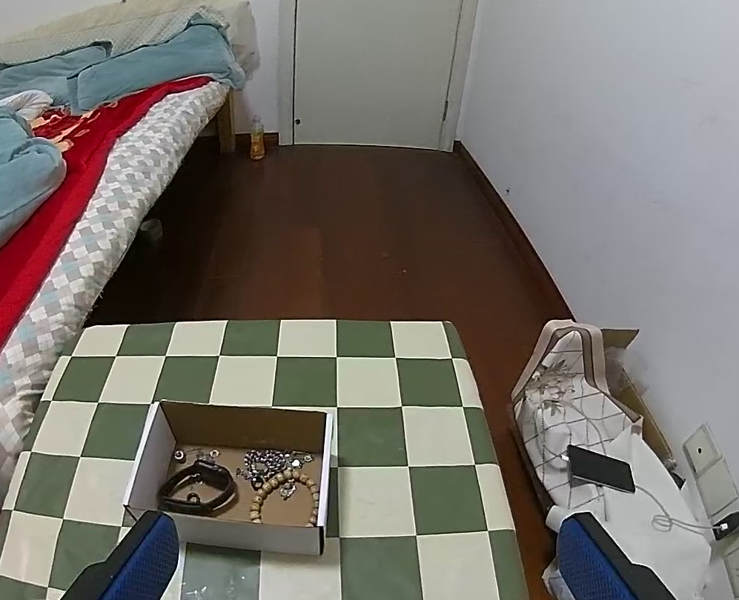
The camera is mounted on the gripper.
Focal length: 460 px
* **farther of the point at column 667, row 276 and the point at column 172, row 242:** the point at column 172, row 242
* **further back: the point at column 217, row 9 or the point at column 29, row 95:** the point at column 217, row 9
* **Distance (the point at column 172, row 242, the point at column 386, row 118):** 134 centimetres
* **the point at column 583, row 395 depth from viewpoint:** 90 centimetres
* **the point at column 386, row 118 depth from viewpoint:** 234 centimetres
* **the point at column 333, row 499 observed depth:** 43 centimetres
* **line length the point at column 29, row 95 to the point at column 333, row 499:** 212 centimetres
